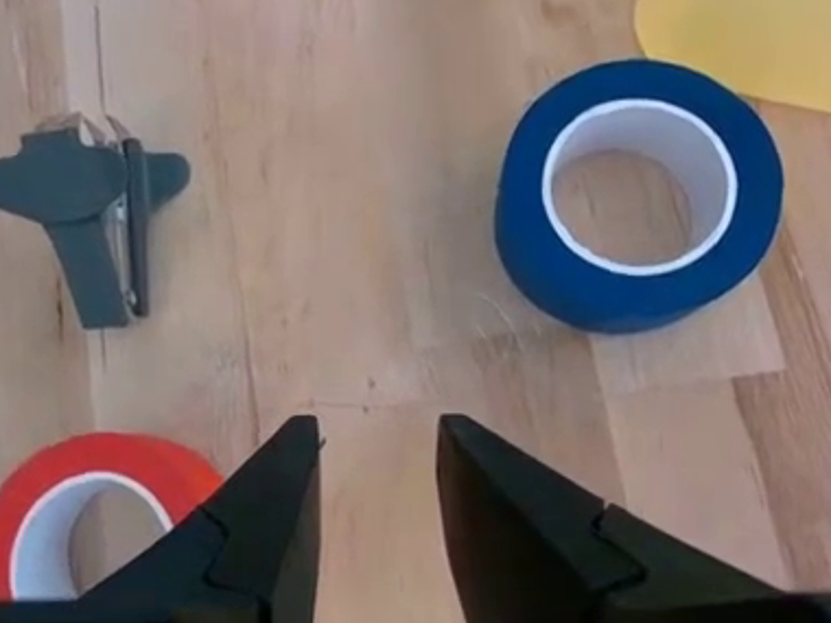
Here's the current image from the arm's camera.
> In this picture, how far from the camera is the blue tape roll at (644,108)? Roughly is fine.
I'd say 16 centimeters.
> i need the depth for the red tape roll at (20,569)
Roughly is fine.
The red tape roll at (20,569) sits about 17 centimeters away.
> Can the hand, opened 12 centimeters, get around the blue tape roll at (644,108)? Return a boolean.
true
